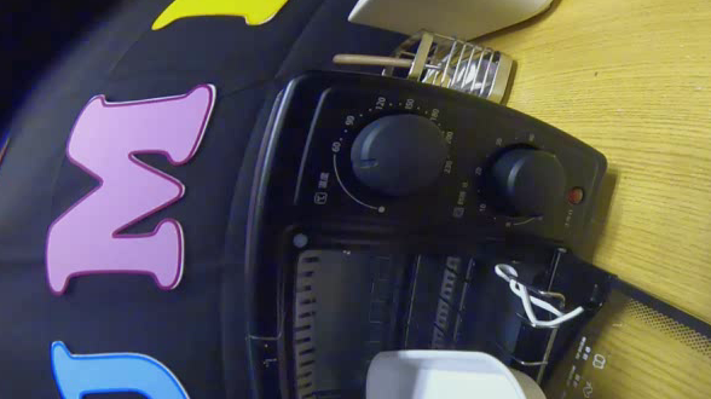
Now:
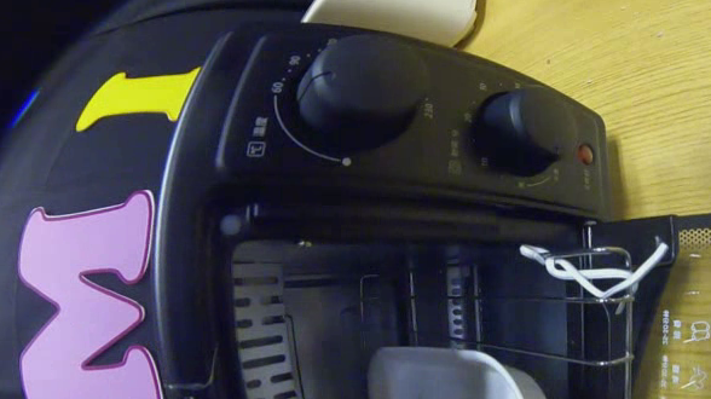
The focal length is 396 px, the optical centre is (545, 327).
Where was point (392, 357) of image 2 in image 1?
moved
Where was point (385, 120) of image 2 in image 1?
[409, 194]
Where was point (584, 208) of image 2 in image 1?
[560, 240]
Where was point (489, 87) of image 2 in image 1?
[504, 141]
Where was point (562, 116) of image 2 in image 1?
[554, 175]
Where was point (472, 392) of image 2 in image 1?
moved
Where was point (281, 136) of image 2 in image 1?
[337, 188]
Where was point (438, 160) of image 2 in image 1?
[447, 207]
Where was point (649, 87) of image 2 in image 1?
[666, 139]
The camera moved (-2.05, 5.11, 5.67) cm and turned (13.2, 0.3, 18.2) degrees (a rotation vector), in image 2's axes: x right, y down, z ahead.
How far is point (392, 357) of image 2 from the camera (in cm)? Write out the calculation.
Match in image 1: it moved, so can't triangulate
Depth by eye ≈ 21.1 cm
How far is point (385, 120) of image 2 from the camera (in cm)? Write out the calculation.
Match in image 1: (409, 194)
Lens distortion: too large to triangulate
Depth by eye ≈ 8.1 cm
